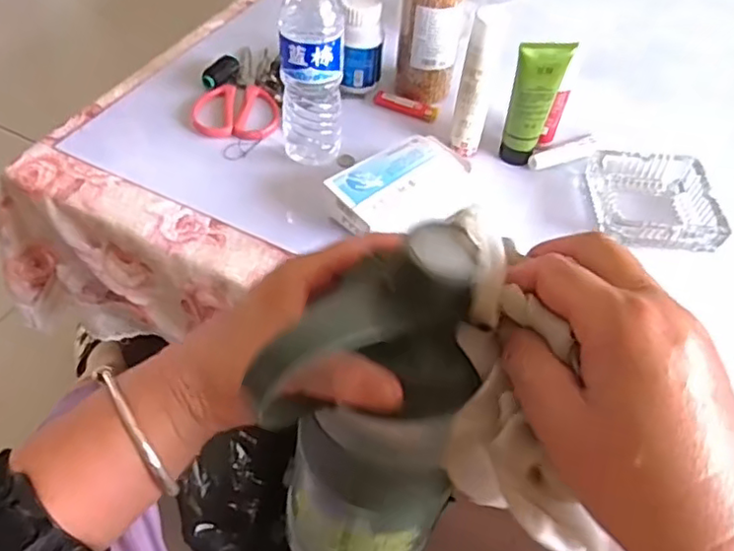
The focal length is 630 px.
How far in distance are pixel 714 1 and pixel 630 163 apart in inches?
19.23

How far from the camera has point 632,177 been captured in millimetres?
697

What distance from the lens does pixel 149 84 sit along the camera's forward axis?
76.1 centimetres

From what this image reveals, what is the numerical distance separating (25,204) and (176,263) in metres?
0.206

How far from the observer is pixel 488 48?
2.027ft

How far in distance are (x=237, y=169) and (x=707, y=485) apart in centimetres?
58.3

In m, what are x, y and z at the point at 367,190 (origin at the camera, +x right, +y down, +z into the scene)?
(0.000, -0.082, 0.606)

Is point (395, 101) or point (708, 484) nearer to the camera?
point (708, 484)

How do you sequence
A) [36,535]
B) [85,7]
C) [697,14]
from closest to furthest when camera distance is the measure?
[36,535] → [697,14] → [85,7]

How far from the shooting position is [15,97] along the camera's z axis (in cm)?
216.8

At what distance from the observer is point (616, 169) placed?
69.0 centimetres

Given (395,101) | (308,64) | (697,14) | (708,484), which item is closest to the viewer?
(708,484)

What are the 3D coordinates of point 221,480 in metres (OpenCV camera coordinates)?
(-0.166, 0.234, 0.722)

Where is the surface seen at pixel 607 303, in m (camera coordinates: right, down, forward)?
(0.084, 0.010, 0.220)

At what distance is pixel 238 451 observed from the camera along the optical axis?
75.3 centimetres

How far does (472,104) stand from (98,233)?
0.410m

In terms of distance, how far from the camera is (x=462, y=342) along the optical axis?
264 mm

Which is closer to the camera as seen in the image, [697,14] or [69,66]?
[697,14]

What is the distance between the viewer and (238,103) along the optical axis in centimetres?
74.3

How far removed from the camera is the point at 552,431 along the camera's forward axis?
22.3 cm

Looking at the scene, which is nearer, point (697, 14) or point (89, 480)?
point (89, 480)

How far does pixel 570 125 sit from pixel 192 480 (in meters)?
0.587

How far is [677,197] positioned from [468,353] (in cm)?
53.4
